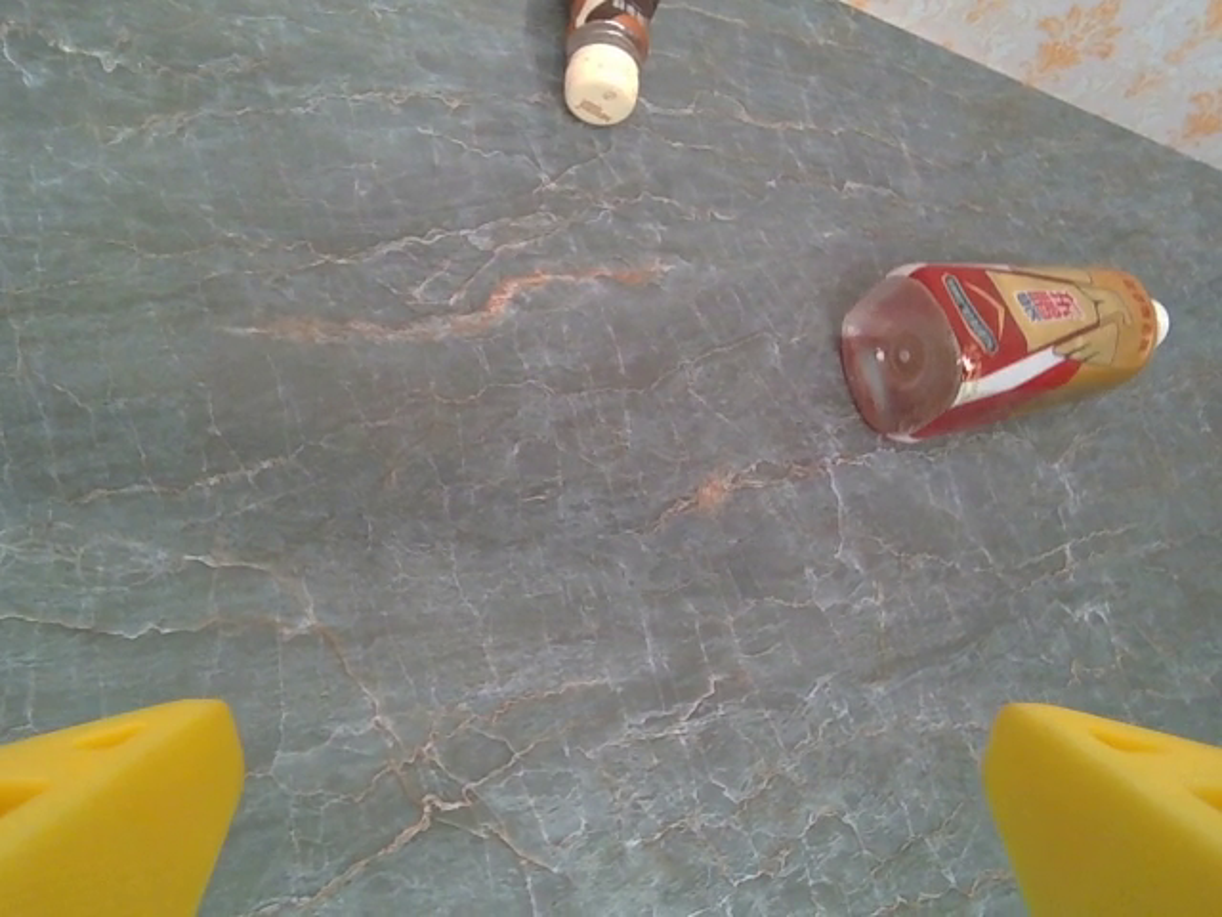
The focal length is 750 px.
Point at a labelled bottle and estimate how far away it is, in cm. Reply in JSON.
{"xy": [951, 348], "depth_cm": 29.4}
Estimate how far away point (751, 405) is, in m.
0.322
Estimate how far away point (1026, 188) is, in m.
0.465
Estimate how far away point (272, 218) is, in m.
0.271
